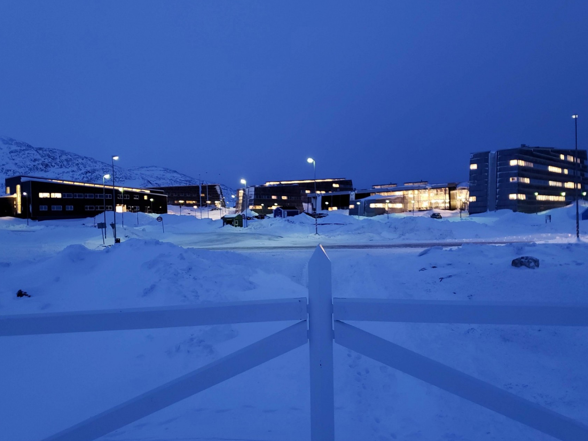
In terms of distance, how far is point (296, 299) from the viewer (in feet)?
6.71

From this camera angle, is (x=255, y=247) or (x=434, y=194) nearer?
(x=255, y=247)

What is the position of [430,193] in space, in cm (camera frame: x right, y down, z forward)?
(3196, -633, 7828)

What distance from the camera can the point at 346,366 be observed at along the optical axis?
20.6ft

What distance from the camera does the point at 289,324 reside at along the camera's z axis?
726 cm

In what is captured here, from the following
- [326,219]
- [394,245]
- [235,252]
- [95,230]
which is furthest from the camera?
[326,219]

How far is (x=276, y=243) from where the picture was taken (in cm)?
2727

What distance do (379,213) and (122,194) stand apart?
192 ft

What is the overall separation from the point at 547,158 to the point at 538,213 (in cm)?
1673

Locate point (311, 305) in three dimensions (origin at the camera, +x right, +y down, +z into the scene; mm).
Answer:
(100, 500, 1951)

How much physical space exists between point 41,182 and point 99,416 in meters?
77.5

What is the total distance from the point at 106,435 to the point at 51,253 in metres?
22.5

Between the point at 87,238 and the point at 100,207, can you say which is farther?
the point at 100,207

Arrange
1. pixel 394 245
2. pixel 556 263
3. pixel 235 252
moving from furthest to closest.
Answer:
1. pixel 394 245
2. pixel 235 252
3. pixel 556 263

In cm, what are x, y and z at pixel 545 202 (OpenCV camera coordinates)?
(4672, -340, 6187)

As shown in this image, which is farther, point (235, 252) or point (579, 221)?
point (579, 221)

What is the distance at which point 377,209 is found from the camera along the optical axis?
72.5 m

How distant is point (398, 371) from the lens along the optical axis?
615 centimetres

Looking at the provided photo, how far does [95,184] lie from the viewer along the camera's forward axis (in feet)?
238

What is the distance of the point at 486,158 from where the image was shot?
61.4 meters

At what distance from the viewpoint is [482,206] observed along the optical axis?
61.9m

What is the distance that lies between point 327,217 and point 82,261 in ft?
138

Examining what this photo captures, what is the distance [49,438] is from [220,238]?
31560 millimetres
